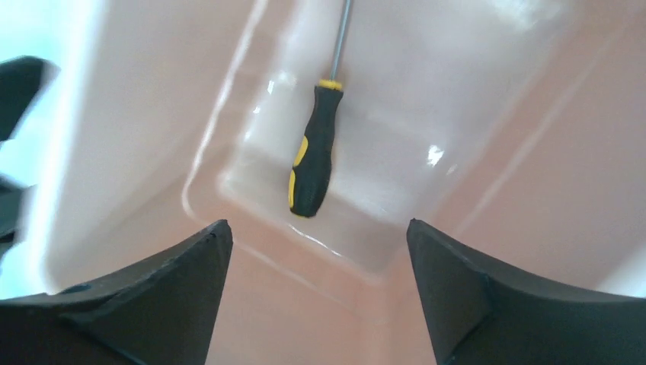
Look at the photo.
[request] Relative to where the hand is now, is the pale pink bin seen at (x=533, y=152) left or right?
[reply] Right
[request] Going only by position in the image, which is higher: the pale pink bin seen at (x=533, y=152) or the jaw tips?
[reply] The pale pink bin seen at (x=533, y=152)
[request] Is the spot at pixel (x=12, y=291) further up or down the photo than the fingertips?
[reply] Down
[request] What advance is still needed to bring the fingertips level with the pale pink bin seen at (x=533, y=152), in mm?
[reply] 53 millimeters
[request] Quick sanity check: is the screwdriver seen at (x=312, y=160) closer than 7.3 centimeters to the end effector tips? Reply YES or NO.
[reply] NO
